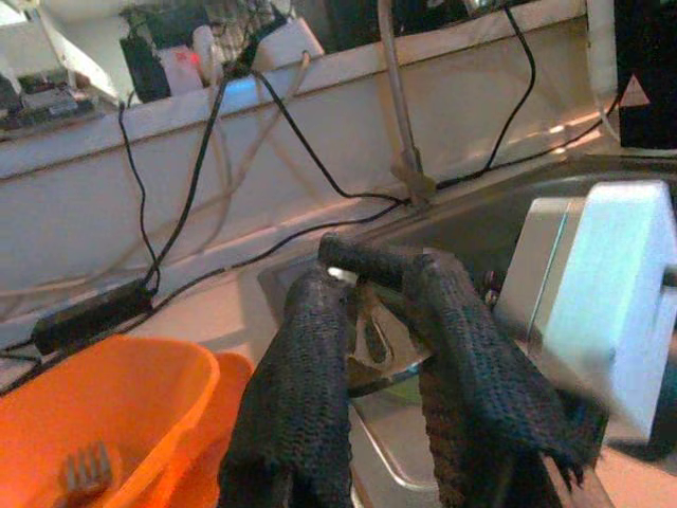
Depth-wise, the fork @ [85, 467] or the spot at pixel [517, 20]: which comes first? Format: JSON
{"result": "fork @ [85, 467]"}
Guess how far the spot at pixel [472, 312] is from the lens. Give it in cm. Format: JSON
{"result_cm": 7.6}
Check whether the distance from the camera to the spot at pixel [123, 199] exceeds 90 cm. Format: JSON
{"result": false}
Which is nearest the camera out of the spot at pixel [243, 170] and the spot at pixel [561, 367]? Format: JSON
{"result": "spot at pixel [561, 367]"}
How far does the spot at pixel [653, 161] lie from the point of view of this shot? Give it in cm. Format: JSON
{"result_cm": 55.6}
From the camera, how far is the spot at pixel [624, 66]? Give it in cm. Format: JSON
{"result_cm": 57.6}
